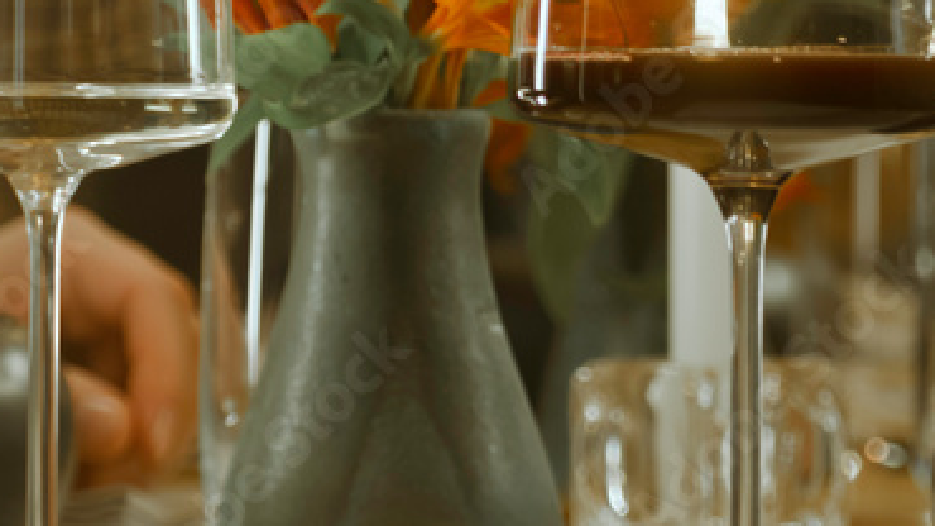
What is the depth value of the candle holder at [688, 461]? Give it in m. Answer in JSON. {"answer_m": 1.101}
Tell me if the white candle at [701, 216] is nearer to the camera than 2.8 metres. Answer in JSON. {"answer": true}
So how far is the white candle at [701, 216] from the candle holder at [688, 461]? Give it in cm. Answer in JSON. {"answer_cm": 10.0}
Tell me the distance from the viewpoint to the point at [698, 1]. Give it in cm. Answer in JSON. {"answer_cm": 87.4}
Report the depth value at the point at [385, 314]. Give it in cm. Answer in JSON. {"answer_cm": 98.3}
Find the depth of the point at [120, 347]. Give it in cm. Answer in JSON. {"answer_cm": 114.8}
